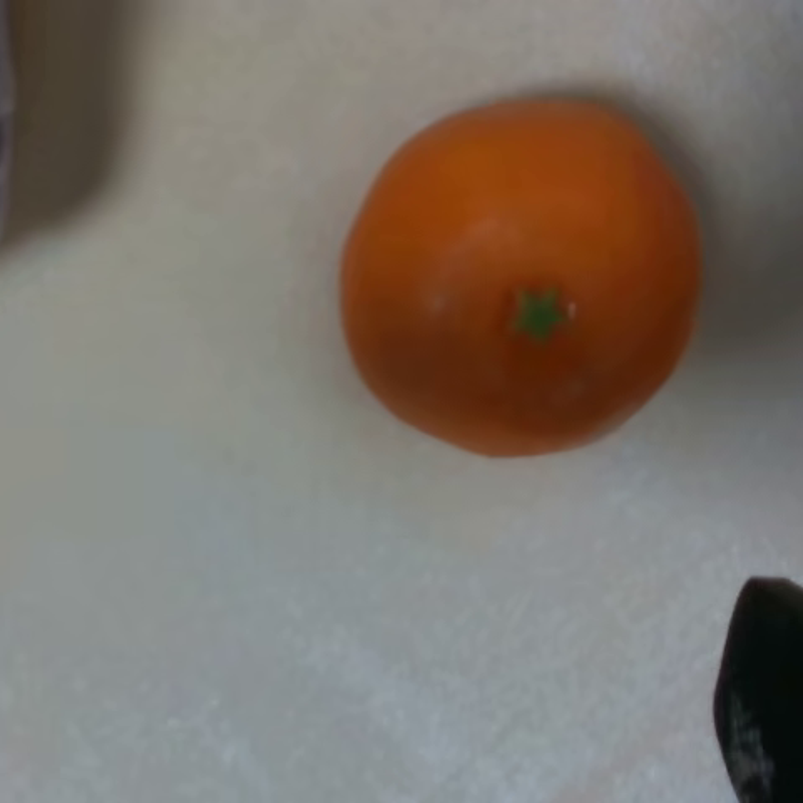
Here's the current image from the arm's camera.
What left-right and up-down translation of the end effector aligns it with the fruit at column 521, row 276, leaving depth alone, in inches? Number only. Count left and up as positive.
[-1.6, 0.9]
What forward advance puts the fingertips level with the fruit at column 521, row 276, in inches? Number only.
3.3
